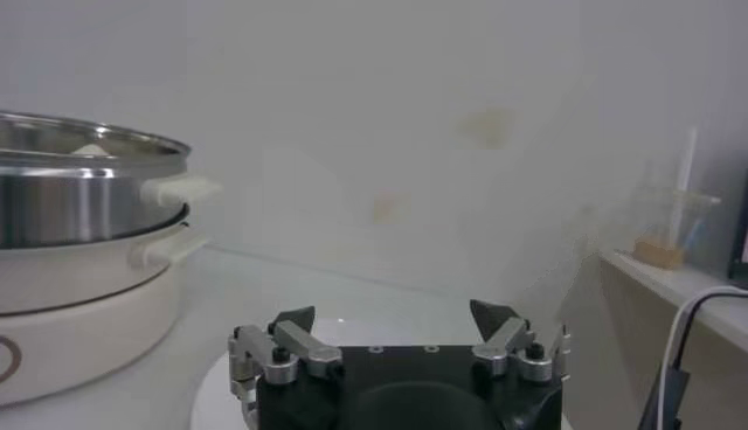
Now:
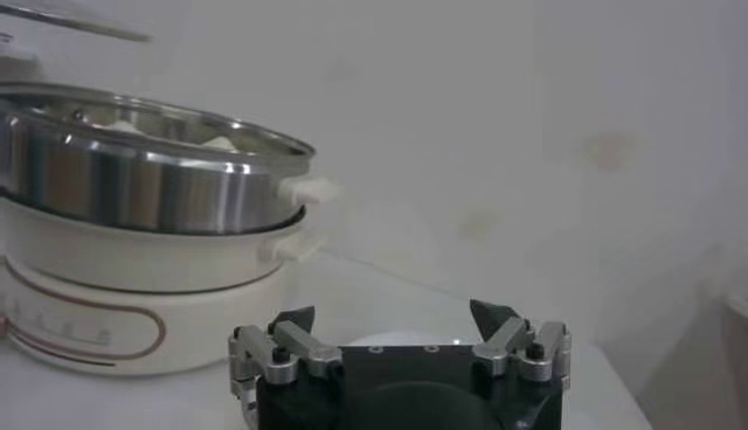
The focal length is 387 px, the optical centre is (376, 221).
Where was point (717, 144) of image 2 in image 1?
[577, 115]
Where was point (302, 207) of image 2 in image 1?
[184, 206]
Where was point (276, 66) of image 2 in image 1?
[160, 67]
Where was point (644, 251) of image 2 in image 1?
[531, 217]
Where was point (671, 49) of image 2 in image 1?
[530, 32]
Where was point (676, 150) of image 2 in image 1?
[545, 122]
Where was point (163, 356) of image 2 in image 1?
[19, 383]
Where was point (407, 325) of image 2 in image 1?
[315, 314]
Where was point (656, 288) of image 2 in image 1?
[544, 249]
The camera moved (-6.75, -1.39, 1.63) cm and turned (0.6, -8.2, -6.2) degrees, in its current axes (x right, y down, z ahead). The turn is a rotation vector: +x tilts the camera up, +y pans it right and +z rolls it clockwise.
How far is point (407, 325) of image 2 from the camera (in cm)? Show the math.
Same point in image 1: (315, 314)
Lens distortion: small
Corrected for the turn = (315, 314) rotated by (-0.6, 8.2, 6.2) degrees = (361, 313)
Disparity in x = 361 - 407 = -46 px
Pixels from centre = 361 - 376 = -15 px
Depth = (focal length * move right - pixels from centre * move ahead) / disparity = (387 * (-6.75) - (-15) * 1.63) / (-46) = (-2612.25 - (-24.45)) / (-46) = -2587.8 / (-46) = 56.3 cm
